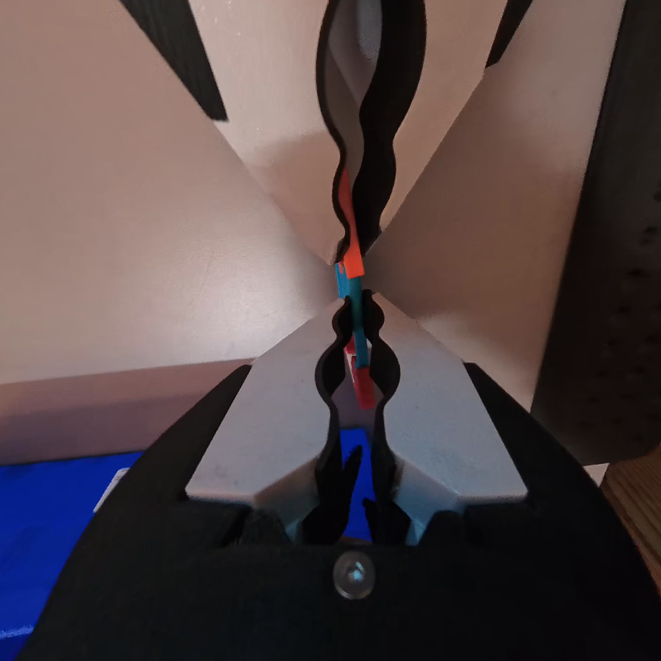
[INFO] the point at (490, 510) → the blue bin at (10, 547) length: 23 cm
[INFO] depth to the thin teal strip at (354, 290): 13 cm
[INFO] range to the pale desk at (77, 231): 17 cm
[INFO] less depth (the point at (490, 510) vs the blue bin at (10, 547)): the point at (490, 510)
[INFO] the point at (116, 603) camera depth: 5 cm
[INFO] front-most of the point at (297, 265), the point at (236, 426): the point at (236, 426)
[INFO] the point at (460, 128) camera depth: 15 cm
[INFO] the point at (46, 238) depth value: 17 cm
